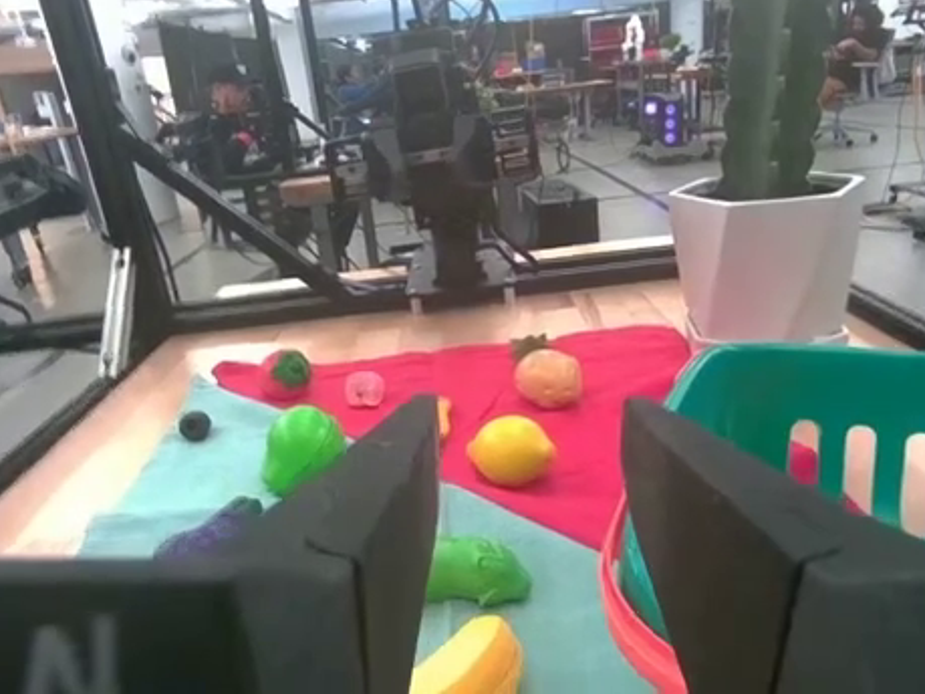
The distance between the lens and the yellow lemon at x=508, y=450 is 40.4 cm.
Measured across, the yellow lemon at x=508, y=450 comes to 4.7 cm.
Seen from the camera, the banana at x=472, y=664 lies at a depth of 26.1 cm.
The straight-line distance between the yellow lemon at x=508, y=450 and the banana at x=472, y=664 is 15.6 cm.
